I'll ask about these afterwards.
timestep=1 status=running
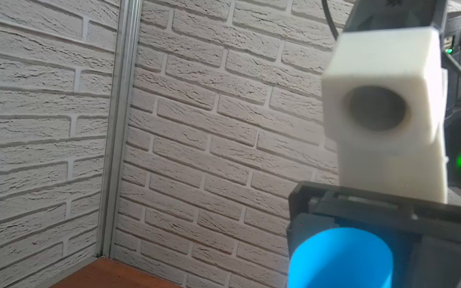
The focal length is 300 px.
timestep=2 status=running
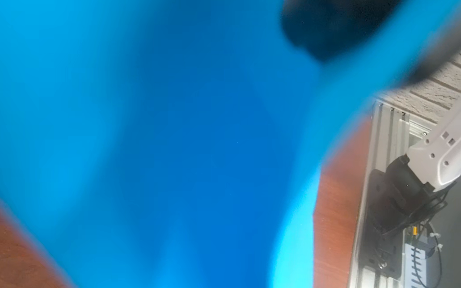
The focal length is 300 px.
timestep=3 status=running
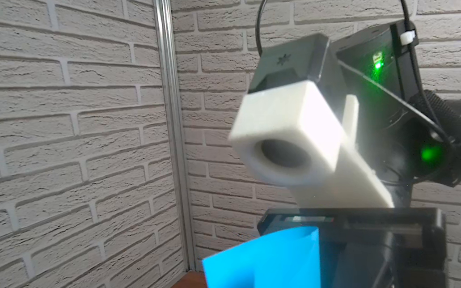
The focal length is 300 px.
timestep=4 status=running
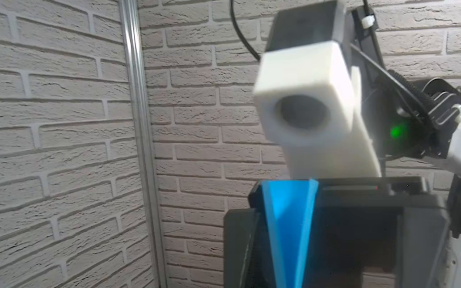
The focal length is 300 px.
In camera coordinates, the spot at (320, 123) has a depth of 12 cm.
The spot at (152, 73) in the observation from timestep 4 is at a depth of 94 cm.
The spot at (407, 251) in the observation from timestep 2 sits 45 cm from the camera.
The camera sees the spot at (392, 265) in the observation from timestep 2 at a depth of 42 cm.
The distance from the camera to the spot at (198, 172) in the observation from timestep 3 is 96 cm.
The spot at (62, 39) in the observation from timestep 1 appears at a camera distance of 69 cm.
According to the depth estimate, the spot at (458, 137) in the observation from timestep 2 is 32 cm from the camera.
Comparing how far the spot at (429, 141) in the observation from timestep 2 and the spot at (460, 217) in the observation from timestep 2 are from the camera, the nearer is the spot at (429, 141) in the observation from timestep 2.
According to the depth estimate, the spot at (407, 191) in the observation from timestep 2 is 39 cm from the camera.
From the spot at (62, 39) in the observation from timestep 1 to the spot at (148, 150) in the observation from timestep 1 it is 27 cm.
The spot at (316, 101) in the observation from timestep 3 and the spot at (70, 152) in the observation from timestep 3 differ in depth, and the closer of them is the spot at (316, 101) in the observation from timestep 3.
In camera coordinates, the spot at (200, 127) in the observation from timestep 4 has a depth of 89 cm.
